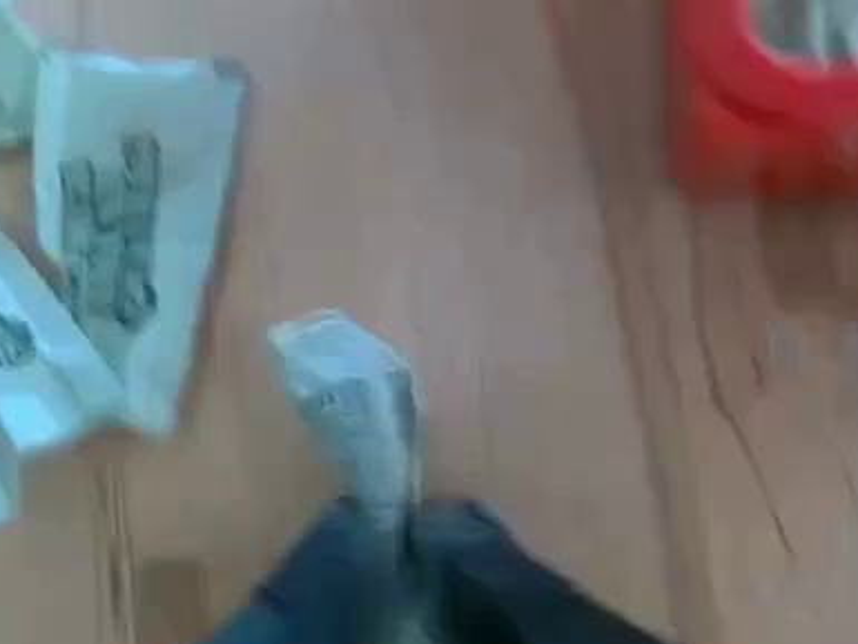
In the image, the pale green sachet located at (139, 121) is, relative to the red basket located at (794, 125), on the left.
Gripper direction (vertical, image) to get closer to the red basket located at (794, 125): up.
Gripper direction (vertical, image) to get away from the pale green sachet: down.
